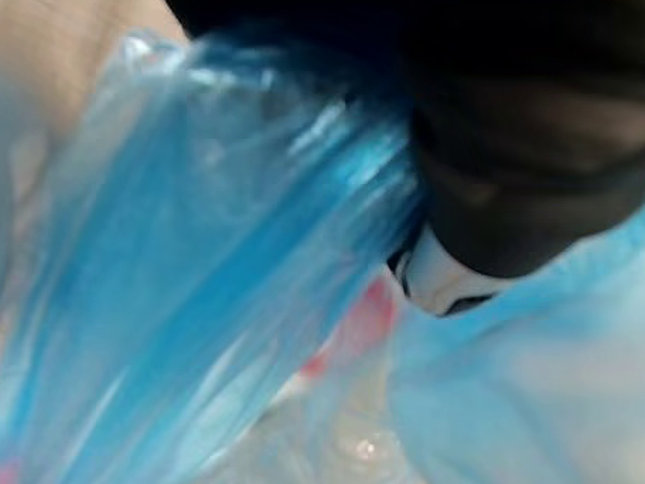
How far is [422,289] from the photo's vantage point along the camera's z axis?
9.3cm

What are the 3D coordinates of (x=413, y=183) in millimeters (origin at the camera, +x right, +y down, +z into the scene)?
(17, -11, 77)

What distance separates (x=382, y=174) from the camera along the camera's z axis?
0.08m

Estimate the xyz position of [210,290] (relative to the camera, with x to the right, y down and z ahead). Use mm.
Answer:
(-24, 11, 98)

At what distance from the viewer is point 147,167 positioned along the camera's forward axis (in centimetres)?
9.2

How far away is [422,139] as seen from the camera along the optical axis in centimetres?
6.4

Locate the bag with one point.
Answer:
[200,337]

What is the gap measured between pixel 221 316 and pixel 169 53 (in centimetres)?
5.5

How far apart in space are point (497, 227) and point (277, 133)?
43 mm

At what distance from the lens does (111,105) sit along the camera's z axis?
0.10m

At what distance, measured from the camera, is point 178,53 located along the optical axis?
8.6cm

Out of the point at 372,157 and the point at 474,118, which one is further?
the point at 372,157

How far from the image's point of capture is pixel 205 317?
0.10 metres

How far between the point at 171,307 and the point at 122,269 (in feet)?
0.04

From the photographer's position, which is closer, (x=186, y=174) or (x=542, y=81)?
(x=542, y=81)

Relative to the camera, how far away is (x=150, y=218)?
0.316 ft

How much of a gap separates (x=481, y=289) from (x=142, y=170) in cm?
7.2
